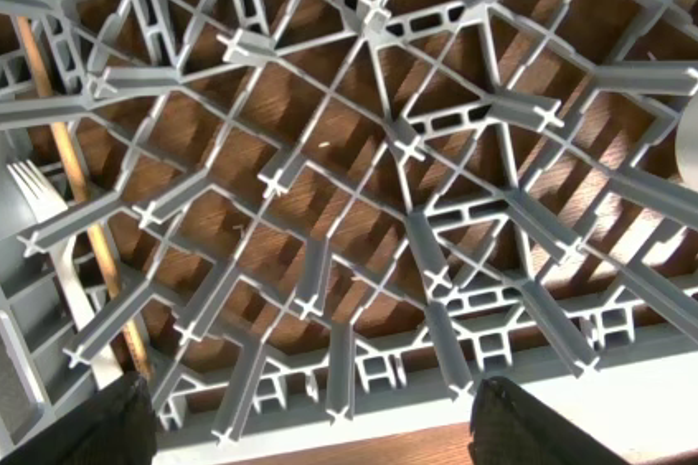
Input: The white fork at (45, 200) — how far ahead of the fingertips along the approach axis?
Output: The white fork at (45, 200) is 0.190 metres ahead.
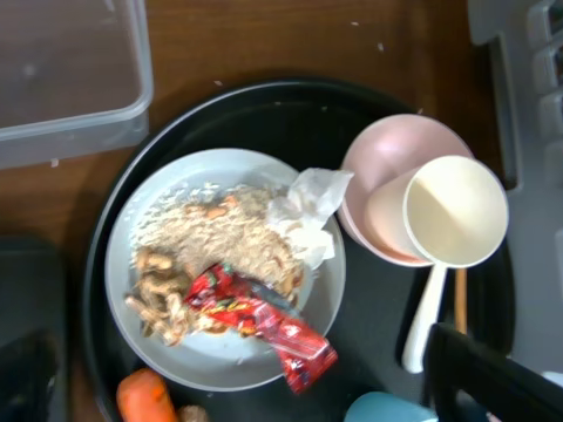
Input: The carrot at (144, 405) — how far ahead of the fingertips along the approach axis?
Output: The carrot at (144, 405) is 0.106 metres ahead.
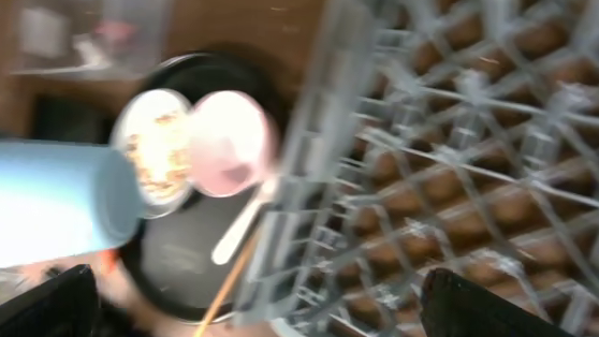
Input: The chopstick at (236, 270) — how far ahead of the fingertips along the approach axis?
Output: The chopstick at (236, 270) is 0.243 metres ahead.
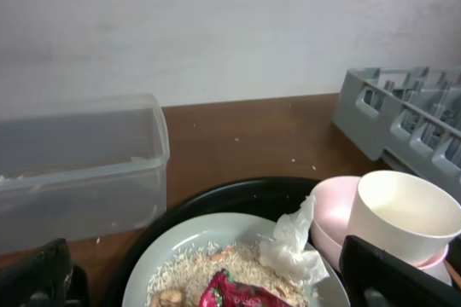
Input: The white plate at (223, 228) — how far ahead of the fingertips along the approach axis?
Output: The white plate at (223, 228) is 0.166 metres ahead.
